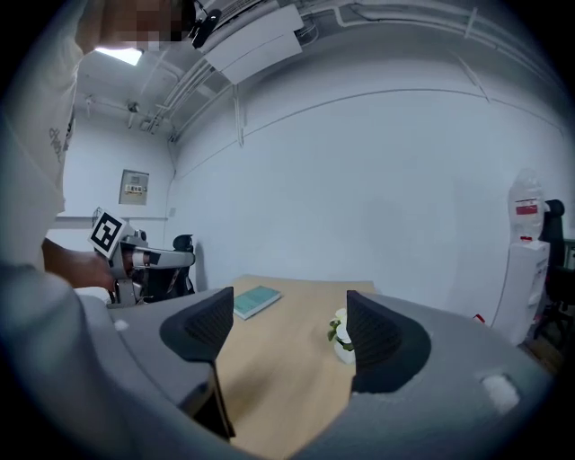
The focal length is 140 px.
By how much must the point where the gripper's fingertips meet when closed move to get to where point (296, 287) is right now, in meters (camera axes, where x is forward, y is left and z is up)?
(0.704, -0.059, -0.326)

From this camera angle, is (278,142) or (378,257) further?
(278,142)

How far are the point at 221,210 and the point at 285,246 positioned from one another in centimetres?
81.2

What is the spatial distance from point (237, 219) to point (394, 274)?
131.1 centimetres

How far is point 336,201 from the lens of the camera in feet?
2.810

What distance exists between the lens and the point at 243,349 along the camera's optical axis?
0.328 metres

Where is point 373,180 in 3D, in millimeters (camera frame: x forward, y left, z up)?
(752, -540, 294)

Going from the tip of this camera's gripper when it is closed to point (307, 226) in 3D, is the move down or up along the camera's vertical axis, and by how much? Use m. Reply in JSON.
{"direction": "up", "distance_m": 0.052}

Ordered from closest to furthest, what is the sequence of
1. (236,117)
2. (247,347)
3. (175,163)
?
(247,347) → (236,117) → (175,163)

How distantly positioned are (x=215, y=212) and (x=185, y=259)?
4.433ft

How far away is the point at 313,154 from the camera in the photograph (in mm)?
920

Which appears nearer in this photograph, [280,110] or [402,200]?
[402,200]

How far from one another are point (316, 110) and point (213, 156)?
4.161 feet

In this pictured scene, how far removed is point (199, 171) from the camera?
1562 millimetres

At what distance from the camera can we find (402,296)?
2.175ft

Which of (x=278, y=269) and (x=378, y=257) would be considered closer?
(x=378, y=257)

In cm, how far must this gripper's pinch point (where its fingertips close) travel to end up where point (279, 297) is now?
66.2

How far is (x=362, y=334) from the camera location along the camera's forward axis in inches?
2.38

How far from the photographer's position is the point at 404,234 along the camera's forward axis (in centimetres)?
67.4

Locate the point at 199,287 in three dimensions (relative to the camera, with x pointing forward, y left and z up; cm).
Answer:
(159.3, 122.5, -84.7)

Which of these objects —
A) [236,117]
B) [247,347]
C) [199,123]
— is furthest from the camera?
[199,123]

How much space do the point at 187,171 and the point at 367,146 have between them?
2301 millimetres

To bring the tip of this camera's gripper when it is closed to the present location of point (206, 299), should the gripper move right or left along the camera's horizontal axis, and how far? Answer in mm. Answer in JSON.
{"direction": "left", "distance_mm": 38}

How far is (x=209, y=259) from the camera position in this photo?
4.747 ft

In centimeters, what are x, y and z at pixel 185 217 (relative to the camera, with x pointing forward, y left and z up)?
(171.2, 149.0, 12.9)

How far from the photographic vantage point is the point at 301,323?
1.474 feet

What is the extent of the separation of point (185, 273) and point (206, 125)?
2.052 meters
